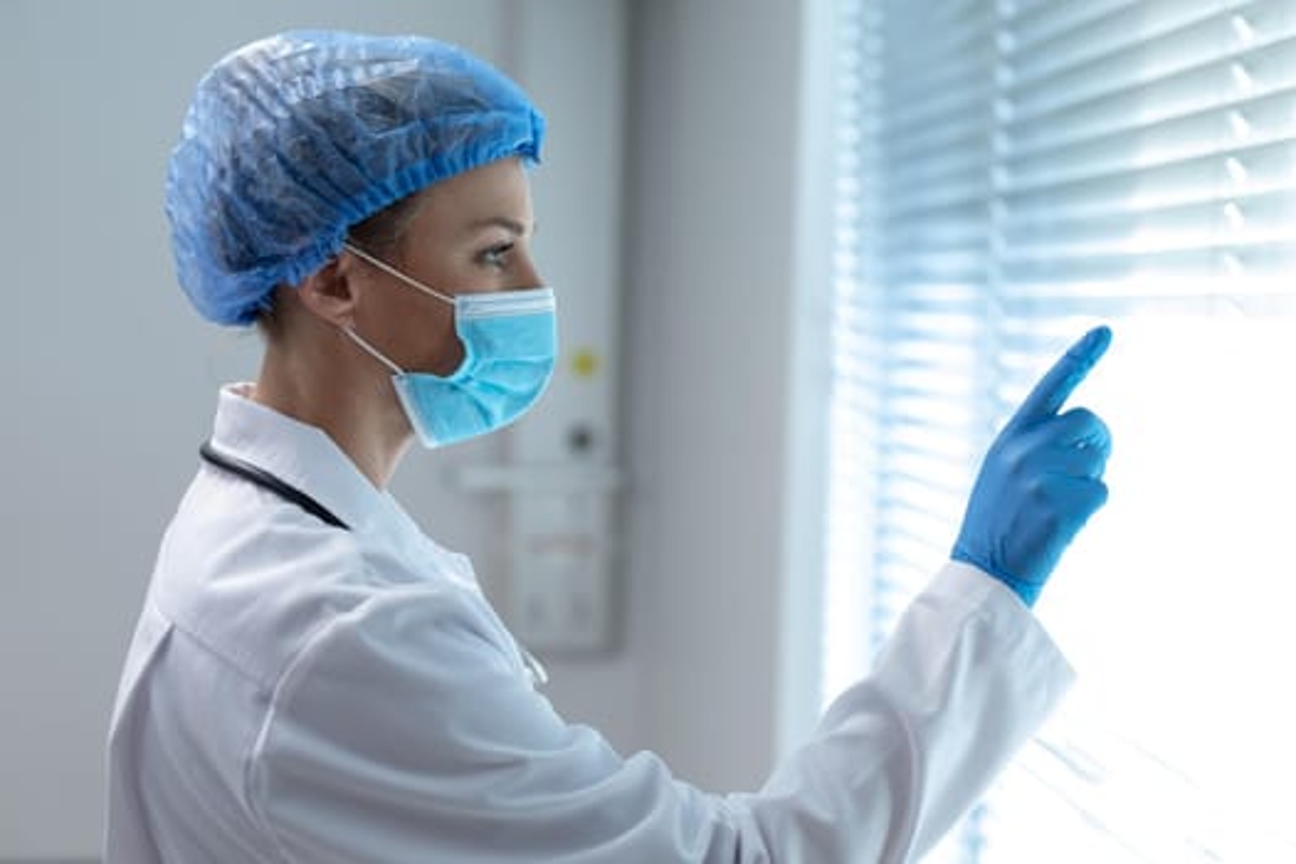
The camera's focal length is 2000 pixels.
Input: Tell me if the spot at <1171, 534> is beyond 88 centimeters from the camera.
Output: Yes.
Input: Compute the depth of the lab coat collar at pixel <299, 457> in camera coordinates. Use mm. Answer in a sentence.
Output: Measured from the camera, the lab coat collar at pixel <299, 457> is 1354 millimeters away.
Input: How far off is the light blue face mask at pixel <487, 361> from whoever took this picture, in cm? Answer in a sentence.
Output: The camera sees the light blue face mask at pixel <487, 361> at a depth of 140.4 centimeters.
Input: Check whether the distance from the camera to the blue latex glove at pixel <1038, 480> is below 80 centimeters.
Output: No.
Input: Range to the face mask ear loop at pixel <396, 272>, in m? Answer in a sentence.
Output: From the viewpoint of this photo, the face mask ear loop at pixel <396, 272> is 1.372 meters away.
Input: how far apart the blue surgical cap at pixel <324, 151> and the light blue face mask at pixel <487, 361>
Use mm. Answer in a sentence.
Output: The segment joining the blue surgical cap at pixel <324, 151> and the light blue face mask at pixel <487, 361> has a length of 185 millimeters.
